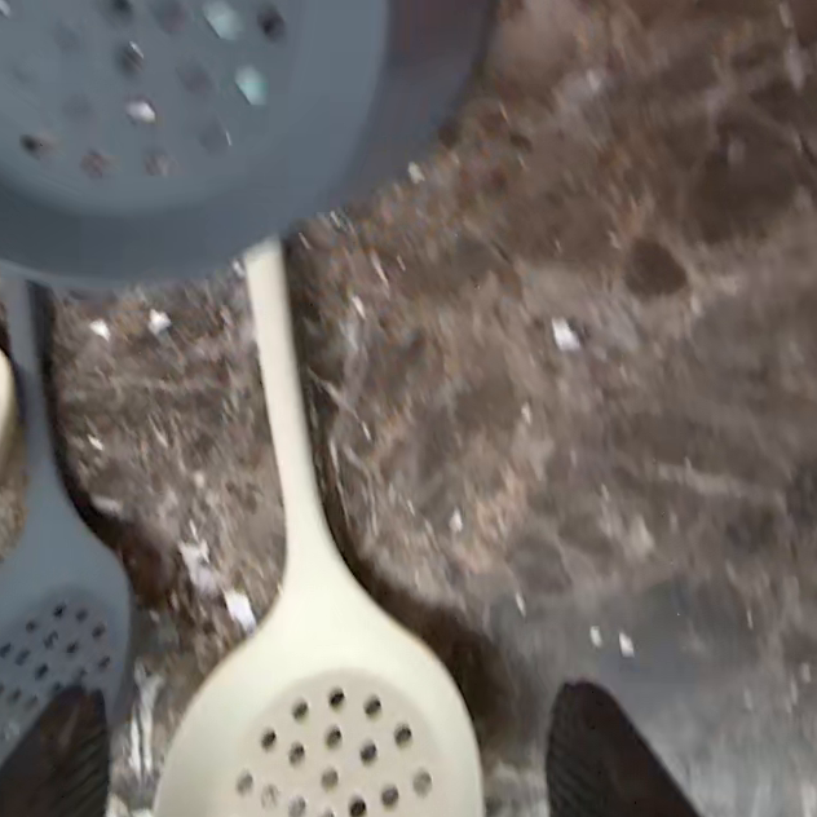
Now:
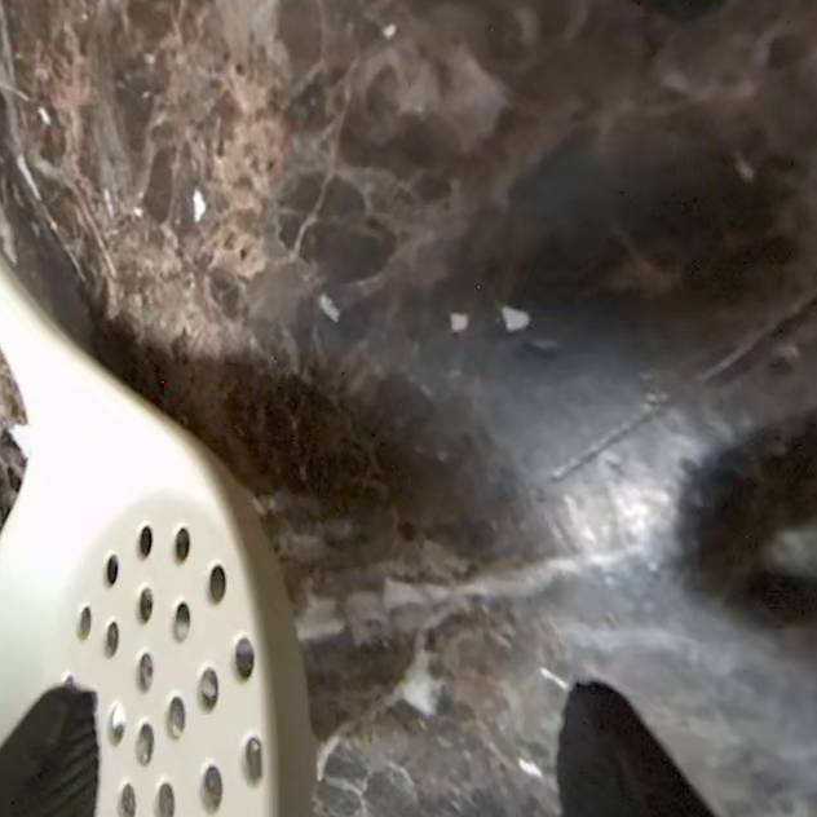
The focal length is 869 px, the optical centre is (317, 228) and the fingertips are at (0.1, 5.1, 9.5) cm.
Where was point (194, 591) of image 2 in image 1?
[382, 738]
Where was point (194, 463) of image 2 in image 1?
[419, 659]
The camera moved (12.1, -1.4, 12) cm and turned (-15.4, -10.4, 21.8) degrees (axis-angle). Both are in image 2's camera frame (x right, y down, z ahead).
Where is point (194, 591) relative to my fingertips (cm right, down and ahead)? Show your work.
Match in image 1: (382, 738)
Lens distortion: small
With the camera's turn undone = (382, 738) rotated by (15.4, 10.4, -21.8) degrees = (661, 398)
Parallax in x = 661 - 194 = 467 px
Pixels from centre = 661 - 317 = 344 px
Depth = (focal length * move right - pixels from centre * move ahead) / parallax = (869 * 12.1 - 344 * 12) / 467 = (10514.9 - 4128) / 467 = 6386.9 / 467 = 13.7 cm
Right of the camera ≈ -1.9 cm
Down from the camera ≈ 5.3 cm
From the fingertips = (right, down, depth) - fingertips = (-1.9, 5.3, 13.7) - (0.1, 5.1, 9.5) = (-2.0, 0.2, 4.2) cm
Between the fingers? no
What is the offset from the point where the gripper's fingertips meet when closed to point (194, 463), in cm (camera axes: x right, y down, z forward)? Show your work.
Match in image 1: (419, 659)
Lens distortion: small
With the camera's turn undone = (419, 659) rotated by (15.4, 10.4, -21.8) degrees = (674, 322)
Parallax in x = 674 - 194 = 480 px
Pixels from centre = 674 - 317 = 357 px
Depth = (focal length * move right - pixels from centre * move ahead) / parallax = (869 * 12.1 - 357 * 12) / 480 = (10514.9 - 4284) / 480 = 6230.9 / 480 = 13.0 cm
Right of the camera ≈ -1.8 cm
Down from the camera ≈ 3.3 cm
From the fingertips = (right, down, depth) - fingertips = (-1.8, 3.3, 13.0) - (0.1, 5.1, 9.5) = (-1.9, -1.8, 3.5) cm
Between the fingers? no
